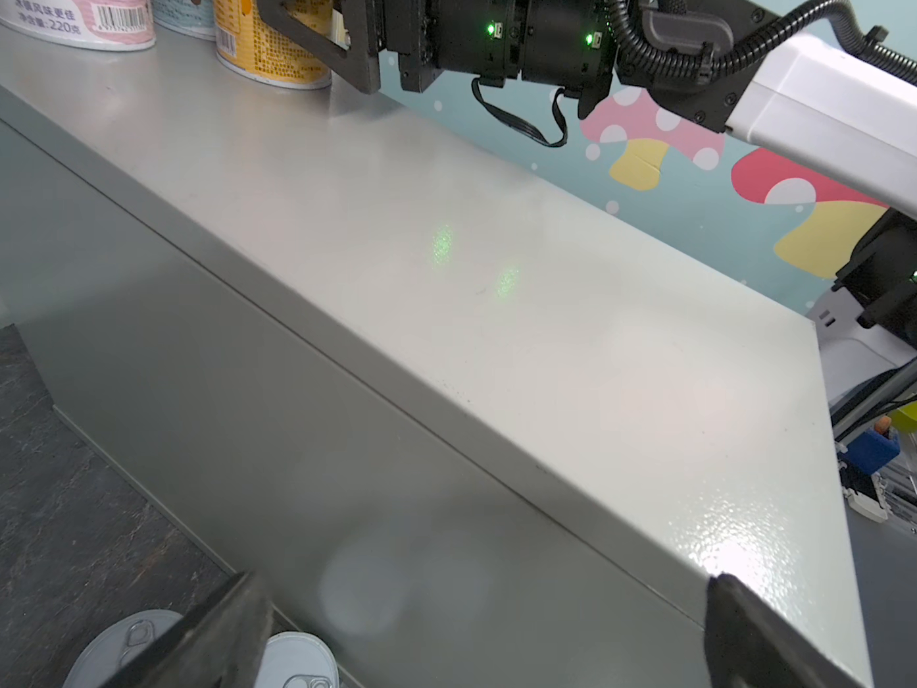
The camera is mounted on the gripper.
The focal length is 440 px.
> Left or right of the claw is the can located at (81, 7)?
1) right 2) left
2
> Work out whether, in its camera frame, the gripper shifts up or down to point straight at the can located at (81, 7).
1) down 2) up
2
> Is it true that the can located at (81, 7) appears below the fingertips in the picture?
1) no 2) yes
1
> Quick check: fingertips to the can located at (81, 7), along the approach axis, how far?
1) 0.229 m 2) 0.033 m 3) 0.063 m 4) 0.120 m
1
